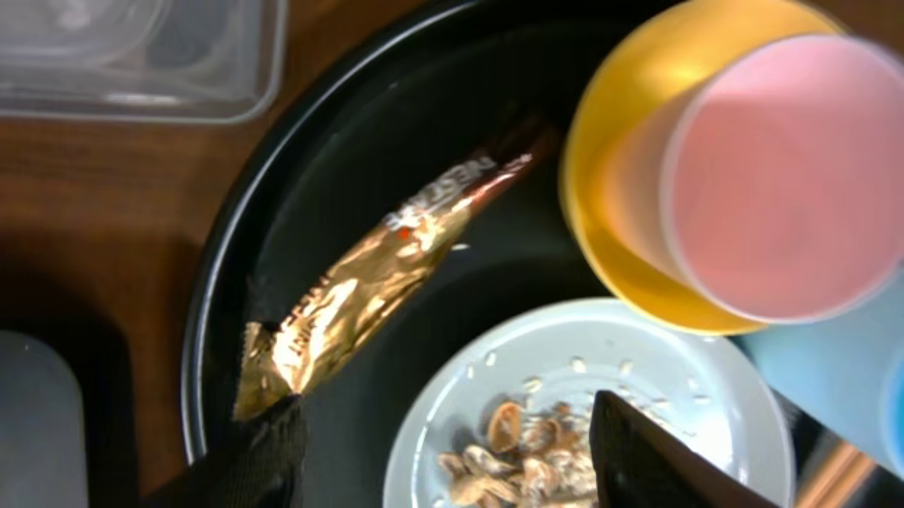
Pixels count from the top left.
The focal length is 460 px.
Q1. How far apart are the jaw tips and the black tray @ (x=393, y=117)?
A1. 0.140 meters

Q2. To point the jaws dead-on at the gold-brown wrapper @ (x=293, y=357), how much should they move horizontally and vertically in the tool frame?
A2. left: 0.061 meters; down: 0.041 meters

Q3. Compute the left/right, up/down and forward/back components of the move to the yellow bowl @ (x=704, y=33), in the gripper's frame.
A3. right: 0.086 meters; up: 0.072 meters; forward: 0.102 meters

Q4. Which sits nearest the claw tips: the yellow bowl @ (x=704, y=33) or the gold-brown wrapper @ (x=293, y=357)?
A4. the gold-brown wrapper

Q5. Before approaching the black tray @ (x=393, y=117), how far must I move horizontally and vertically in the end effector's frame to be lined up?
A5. left: 0.025 meters; up: 0.039 meters

